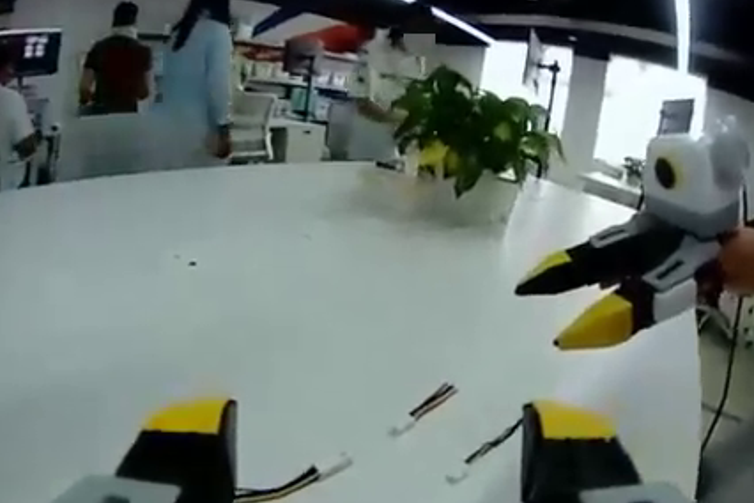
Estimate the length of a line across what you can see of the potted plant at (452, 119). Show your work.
Real size ~ 32.4 cm
Edge pixels: (411, 83), (521, 181)
Apparent size = sqrt((521 - 411)**2 + (181 - 83)**2) = 147 px
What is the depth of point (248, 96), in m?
3.108
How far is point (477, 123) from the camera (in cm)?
71.2
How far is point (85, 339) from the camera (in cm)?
26.1
